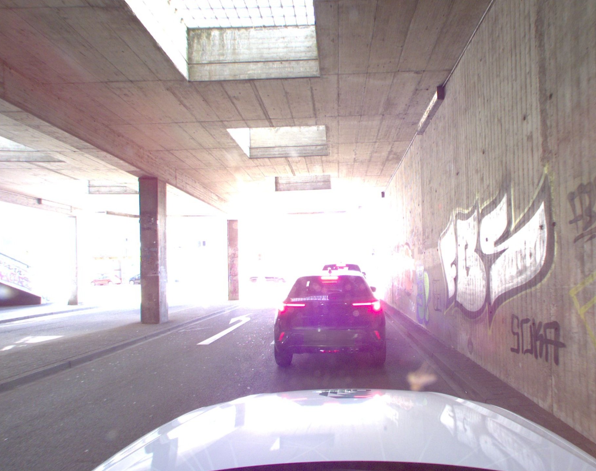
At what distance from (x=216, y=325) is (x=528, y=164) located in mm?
8236

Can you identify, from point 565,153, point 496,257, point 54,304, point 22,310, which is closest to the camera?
point 565,153

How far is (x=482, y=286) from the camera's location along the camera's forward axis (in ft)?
13.7

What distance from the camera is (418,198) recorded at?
7.80 m

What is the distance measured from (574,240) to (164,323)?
951 cm

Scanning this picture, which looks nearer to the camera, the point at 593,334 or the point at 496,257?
the point at 593,334

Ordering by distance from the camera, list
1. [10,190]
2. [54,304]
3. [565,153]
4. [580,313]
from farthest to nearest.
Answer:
[54,304], [10,190], [565,153], [580,313]

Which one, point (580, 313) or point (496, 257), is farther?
point (496, 257)

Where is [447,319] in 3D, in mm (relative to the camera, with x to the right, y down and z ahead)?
(2907, 1611, 5677)

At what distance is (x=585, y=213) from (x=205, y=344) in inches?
263

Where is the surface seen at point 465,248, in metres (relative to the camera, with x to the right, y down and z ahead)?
(2.74, 0.20, 4.81)

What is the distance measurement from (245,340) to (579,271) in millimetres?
6180

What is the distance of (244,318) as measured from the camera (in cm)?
1027

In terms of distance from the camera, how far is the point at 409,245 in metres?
8.78

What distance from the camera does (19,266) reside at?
659 inches

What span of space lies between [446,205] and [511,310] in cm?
273

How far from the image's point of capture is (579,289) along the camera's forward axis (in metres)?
2.37

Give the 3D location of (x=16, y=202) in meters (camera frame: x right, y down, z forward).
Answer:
(-11.39, -1.23, 15.02)

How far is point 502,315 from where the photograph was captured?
141 inches

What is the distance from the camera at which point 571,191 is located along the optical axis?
8.29 feet

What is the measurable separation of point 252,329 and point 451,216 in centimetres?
556

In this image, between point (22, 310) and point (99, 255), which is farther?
point (99, 255)

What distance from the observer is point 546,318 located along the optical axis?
275cm
